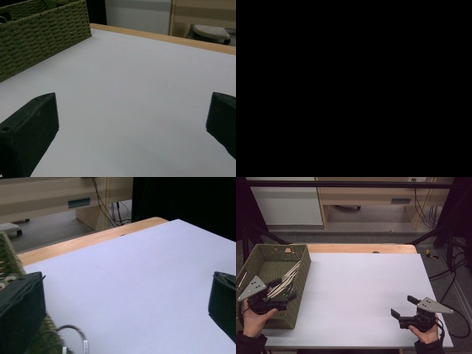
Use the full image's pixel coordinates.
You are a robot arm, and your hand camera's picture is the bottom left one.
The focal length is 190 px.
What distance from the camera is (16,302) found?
6.4 centimetres

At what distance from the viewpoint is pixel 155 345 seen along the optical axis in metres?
0.290

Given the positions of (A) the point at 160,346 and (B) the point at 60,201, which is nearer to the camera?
(A) the point at 160,346

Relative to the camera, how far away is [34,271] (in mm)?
414

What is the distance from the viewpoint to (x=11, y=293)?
2.62 inches

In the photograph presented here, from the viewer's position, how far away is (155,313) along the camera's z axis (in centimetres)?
34.3

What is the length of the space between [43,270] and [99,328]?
7.96 inches

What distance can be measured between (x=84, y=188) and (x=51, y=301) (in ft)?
4.578

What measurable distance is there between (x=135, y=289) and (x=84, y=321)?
13.0 cm

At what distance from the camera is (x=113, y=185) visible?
167.5 cm

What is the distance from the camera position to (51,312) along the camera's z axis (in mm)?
324

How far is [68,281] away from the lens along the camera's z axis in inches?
15.51

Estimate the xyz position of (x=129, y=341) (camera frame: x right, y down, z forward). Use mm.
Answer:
(17, 119, 291)

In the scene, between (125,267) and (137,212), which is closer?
(125,267)

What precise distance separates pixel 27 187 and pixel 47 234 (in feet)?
1.935

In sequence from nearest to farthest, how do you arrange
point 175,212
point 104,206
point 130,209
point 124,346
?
1. point 124,346
2. point 175,212
3. point 104,206
4. point 130,209

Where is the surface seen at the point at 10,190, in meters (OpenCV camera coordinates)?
(-0.725, -0.505, 1.214)

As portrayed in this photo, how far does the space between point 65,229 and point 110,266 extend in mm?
1624

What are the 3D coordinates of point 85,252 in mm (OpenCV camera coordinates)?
(-88, -34, 495)

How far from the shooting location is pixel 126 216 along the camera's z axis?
7.049 feet

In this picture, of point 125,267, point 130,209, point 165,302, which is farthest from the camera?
point 130,209

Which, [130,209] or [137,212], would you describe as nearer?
[137,212]

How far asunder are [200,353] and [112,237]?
0.420 meters
